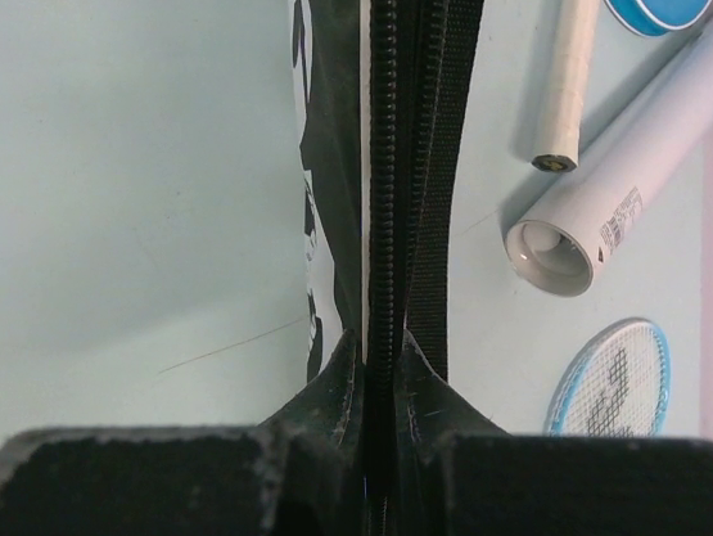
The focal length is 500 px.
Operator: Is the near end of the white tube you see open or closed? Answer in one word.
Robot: Open
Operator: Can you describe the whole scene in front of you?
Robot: My gripper is at a black zipped item with white markings, above a pale surface. To the right are a white tube with a barcode label, a cream stick-like handle, a blue round item and a round, blue-rimmed object with a mesh-like face.
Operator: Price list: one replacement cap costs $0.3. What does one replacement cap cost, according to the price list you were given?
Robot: $0.3
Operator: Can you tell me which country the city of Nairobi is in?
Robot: Kenya
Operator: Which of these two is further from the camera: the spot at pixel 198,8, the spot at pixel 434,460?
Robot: The spot at pixel 198,8.
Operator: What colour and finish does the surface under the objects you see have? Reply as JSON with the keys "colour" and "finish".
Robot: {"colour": "pale blue-grey", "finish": "smooth"}
